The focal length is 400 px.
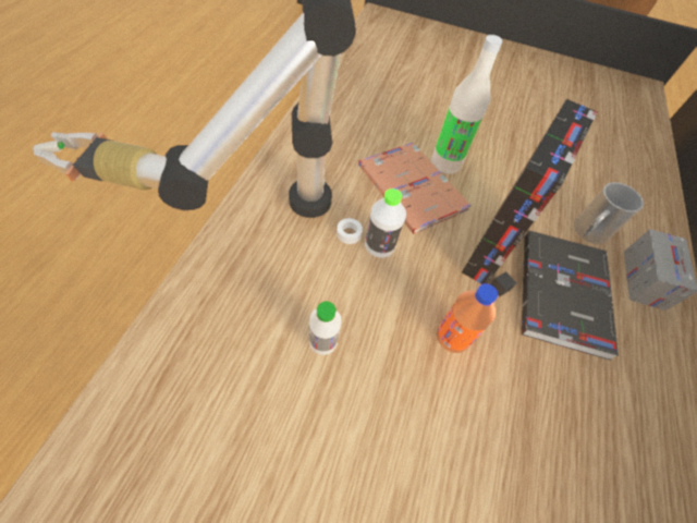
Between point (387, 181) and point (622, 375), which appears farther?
point (387, 181)

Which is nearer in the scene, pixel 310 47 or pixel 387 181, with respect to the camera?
pixel 310 47

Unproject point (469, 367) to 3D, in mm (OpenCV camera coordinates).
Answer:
(213, 186, 701)

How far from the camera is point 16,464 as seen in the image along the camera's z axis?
107.5 cm

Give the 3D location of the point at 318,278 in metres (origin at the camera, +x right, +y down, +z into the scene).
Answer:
(-0.058, 0.033, 0.773)

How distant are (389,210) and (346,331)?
229mm

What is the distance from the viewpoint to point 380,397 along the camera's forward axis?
2.164 ft

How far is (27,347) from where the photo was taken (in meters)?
1.247

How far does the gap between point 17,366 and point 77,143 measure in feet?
2.976

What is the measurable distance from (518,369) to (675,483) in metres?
0.275

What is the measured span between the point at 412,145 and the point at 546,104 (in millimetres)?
483

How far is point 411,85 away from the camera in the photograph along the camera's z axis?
1153 millimetres

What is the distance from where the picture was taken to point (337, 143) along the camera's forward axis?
38.97 inches

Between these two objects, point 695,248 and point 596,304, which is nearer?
point 596,304

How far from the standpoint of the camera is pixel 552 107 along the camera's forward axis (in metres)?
1.157

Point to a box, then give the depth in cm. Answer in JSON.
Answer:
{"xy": [659, 270], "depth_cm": 75.5}

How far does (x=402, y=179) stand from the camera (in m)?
0.922

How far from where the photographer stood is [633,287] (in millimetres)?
810

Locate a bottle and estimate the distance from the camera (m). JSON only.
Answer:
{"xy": [325, 328], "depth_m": 0.613}
